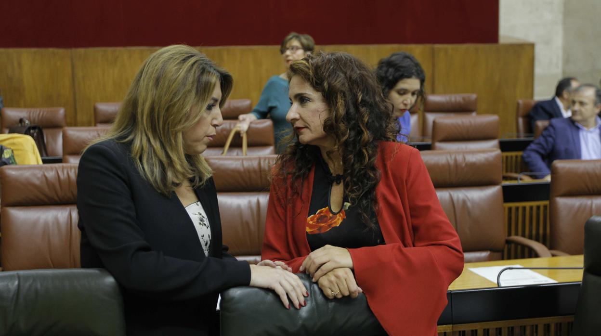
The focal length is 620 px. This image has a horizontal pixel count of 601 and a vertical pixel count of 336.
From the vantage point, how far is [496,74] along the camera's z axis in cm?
759

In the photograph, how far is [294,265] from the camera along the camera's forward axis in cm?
149

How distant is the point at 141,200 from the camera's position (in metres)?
1.27

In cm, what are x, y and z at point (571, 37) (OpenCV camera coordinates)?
(389, -188, 883)

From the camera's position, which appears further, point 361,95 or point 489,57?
point 489,57

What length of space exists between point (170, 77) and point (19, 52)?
6.20m

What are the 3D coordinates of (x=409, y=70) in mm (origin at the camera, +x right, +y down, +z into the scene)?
(487, -435, 2744)

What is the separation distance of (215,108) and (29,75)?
6122mm

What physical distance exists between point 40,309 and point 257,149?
2834 millimetres

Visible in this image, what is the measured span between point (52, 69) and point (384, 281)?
6.35 m

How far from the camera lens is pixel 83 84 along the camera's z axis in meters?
6.89

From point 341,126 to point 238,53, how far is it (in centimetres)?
571

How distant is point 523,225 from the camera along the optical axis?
309cm

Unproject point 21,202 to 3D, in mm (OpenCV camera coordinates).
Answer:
(-1015, 125, 2238)

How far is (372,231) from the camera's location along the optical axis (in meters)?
1.50

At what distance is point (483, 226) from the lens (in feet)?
8.30

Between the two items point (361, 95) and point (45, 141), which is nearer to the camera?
point (361, 95)

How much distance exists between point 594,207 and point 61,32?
236 inches

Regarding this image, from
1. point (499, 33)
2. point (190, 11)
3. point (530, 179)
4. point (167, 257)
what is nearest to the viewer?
point (167, 257)

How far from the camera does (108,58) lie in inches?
269

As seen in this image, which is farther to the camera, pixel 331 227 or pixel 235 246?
pixel 235 246

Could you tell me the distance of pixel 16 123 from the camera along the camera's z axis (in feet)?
17.0

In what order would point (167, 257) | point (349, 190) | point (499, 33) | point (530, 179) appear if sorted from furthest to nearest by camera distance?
point (499, 33) > point (530, 179) > point (349, 190) > point (167, 257)
